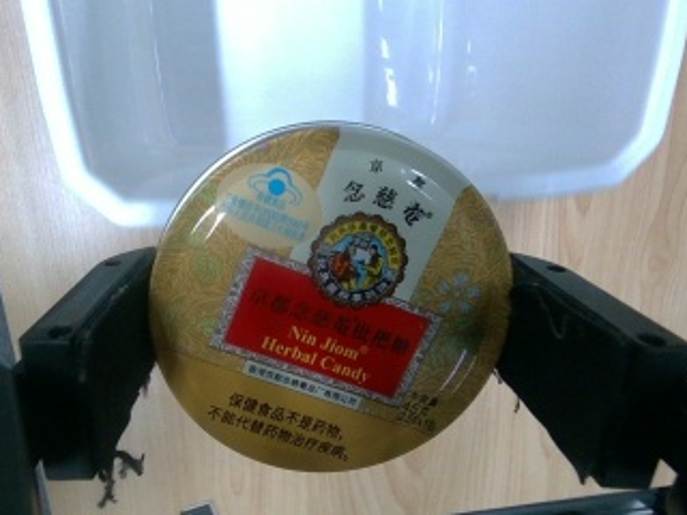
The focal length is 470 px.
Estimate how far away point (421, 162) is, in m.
0.078
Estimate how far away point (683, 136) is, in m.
0.283
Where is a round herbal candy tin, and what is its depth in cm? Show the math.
Location: (331, 295)
Endpoints: (151, 297), (507, 297)
Span in the image = 507 - 151 = 356 px
True span ≈ 6.6 cm
Depth = focal length * true span / span in the image = 470 * 6.6 / 356 = 8.7 cm
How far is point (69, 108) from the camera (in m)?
0.115
